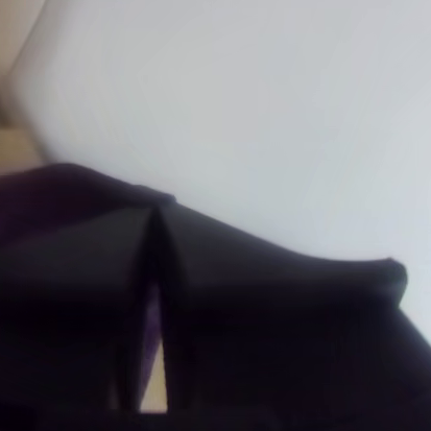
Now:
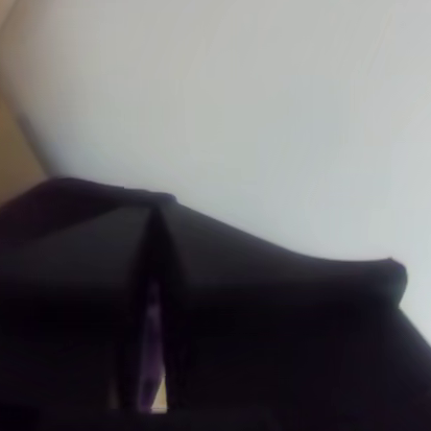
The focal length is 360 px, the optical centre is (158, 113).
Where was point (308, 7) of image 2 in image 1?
[318, 31]
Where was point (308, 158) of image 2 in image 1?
[323, 179]
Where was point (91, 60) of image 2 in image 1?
[109, 87]
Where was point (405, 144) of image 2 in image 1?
[416, 161]
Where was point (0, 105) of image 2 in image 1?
[21, 134]
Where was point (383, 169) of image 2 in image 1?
[396, 187]
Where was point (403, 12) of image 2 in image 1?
[411, 31]
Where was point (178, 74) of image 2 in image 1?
[195, 101]
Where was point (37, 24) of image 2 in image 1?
[53, 52]
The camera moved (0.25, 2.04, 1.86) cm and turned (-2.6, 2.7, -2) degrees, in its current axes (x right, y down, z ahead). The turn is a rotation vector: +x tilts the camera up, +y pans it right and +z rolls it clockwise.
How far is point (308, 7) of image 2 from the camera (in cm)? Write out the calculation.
In image 1: (318, 31)
Lens distortion: too large to triangulate
Estimated depth ≈ 52.5 cm
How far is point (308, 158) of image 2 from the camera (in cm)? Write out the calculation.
In image 1: (323, 179)
Lens distortion: too large to triangulate
Estimated depth ≈ 52.7 cm
